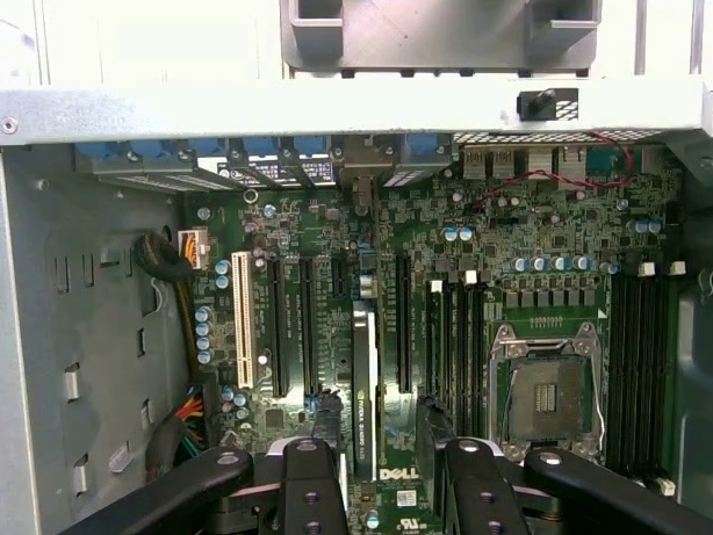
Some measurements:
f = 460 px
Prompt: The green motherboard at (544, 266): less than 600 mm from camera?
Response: Yes

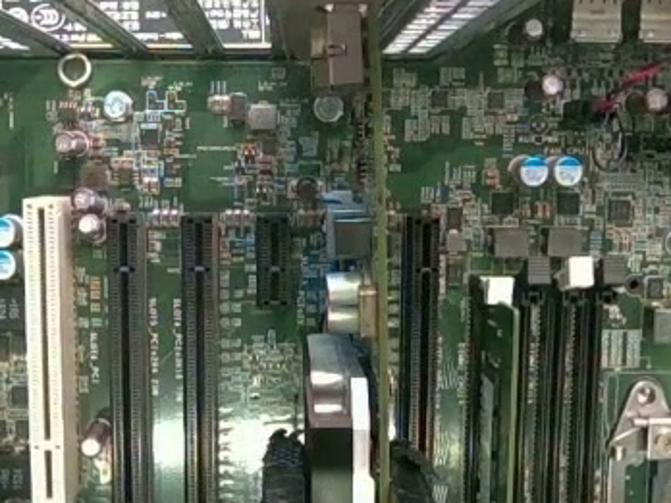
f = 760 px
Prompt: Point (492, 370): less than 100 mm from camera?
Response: No

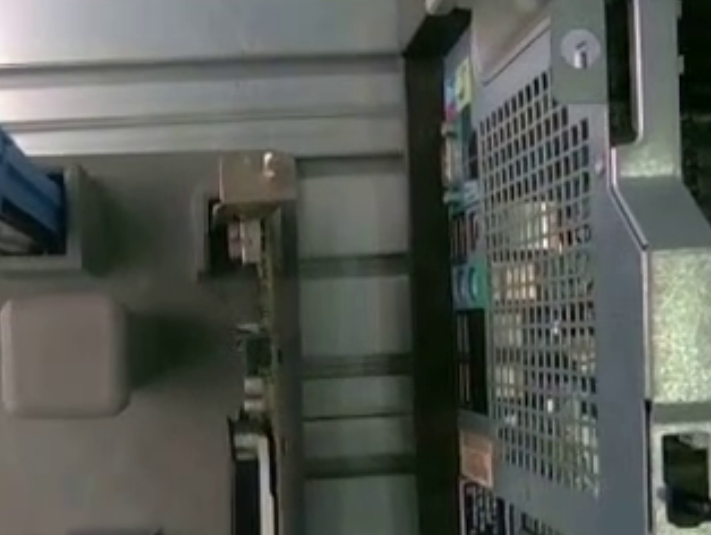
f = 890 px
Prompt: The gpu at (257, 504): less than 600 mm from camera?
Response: Yes

